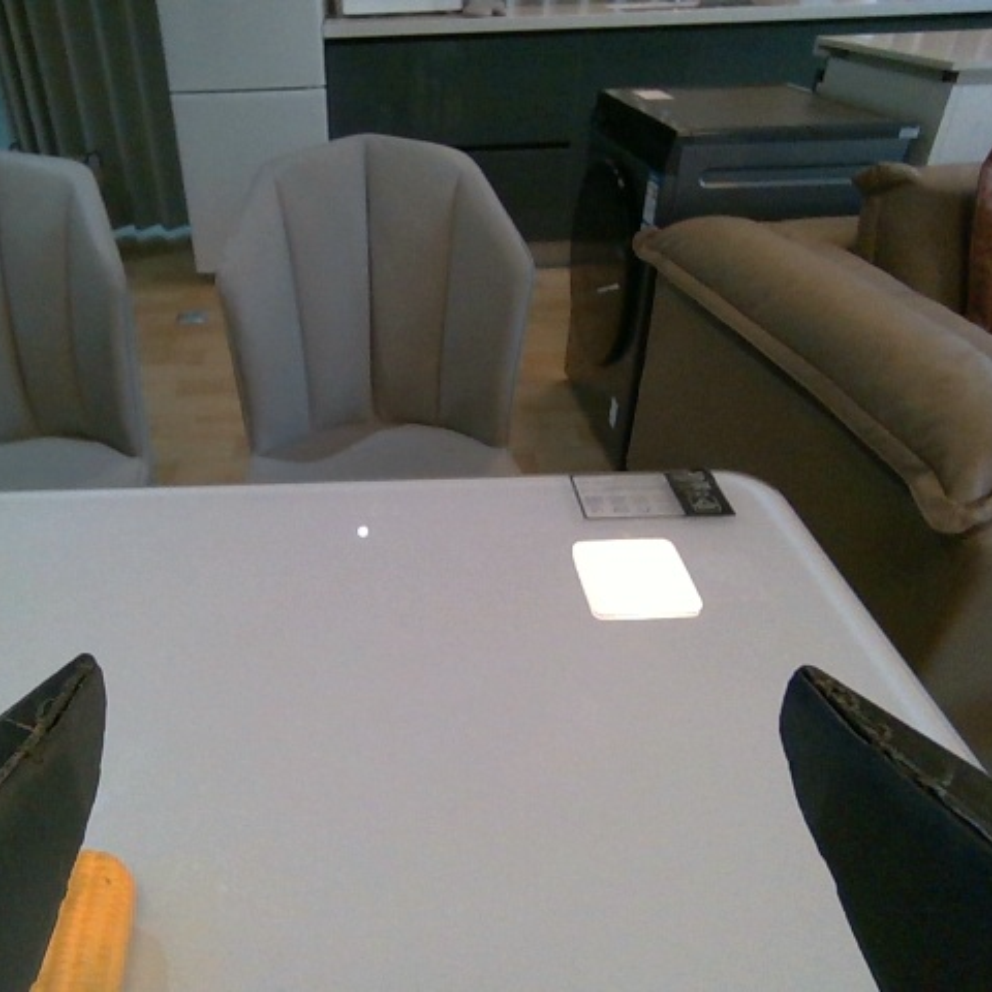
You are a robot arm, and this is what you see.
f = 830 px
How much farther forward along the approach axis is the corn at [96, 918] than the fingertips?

159mm.

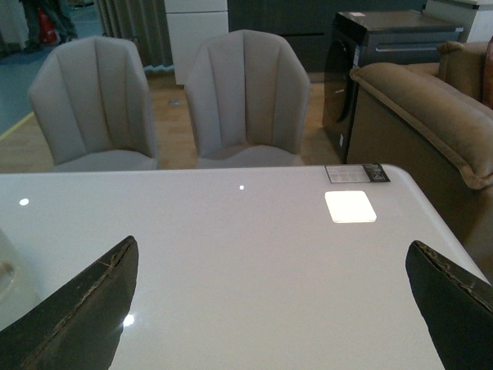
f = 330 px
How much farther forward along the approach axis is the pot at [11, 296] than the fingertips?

177mm.

